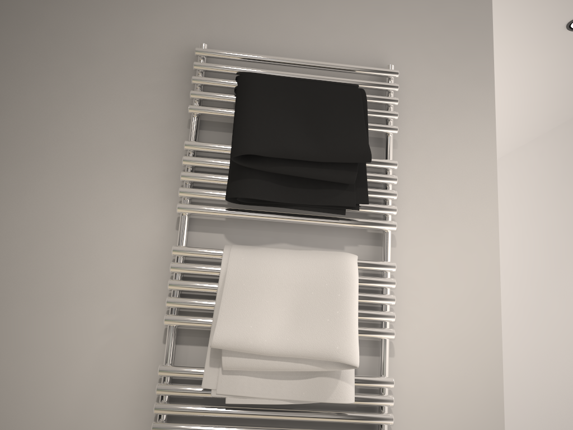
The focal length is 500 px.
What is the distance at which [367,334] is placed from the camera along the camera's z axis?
102 cm

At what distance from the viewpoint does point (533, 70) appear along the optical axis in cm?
241

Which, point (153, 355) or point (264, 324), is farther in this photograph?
point (153, 355)

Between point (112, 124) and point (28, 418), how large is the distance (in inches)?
24.3

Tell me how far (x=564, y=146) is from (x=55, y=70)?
2871 millimetres

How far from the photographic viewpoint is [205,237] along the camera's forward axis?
107 cm

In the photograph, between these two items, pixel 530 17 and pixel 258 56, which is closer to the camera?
pixel 258 56

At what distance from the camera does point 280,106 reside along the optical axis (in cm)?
102

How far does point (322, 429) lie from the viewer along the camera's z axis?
3.21 feet

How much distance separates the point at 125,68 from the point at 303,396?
0.81m

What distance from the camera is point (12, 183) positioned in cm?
105

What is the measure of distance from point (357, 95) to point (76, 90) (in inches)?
24.6

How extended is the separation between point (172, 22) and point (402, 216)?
0.70m

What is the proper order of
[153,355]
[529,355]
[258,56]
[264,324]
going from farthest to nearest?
1. [529,355]
2. [258,56]
3. [153,355]
4. [264,324]

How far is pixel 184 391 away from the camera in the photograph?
37.7 inches

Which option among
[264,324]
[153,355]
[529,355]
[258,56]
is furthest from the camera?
[529,355]

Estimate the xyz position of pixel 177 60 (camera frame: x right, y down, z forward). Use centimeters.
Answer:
(-25, -32, 115)

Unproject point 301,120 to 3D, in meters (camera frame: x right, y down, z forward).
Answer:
(0.03, -0.16, 1.02)

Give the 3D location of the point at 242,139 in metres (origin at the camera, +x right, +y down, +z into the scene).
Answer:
(-0.09, -0.12, 0.97)

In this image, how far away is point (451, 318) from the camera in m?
1.09

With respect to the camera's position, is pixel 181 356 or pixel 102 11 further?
pixel 102 11

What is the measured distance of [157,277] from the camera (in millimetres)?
1042

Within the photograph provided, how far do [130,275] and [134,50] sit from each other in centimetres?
51
